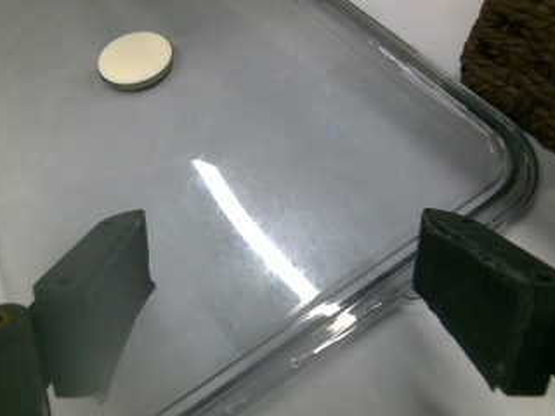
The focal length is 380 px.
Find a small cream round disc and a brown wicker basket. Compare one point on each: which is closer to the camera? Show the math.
Small cream round disc: at (136, 58), depth ≈ 17.5 cm
Brown wicker basket: at (540, 56), depth ≈ 12.4 cm
Compare the depths: 12.4 < 17.5
Closer: brown wicker basket
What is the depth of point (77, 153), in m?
0.158
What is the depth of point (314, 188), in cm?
13.8
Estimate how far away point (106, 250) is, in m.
0.076
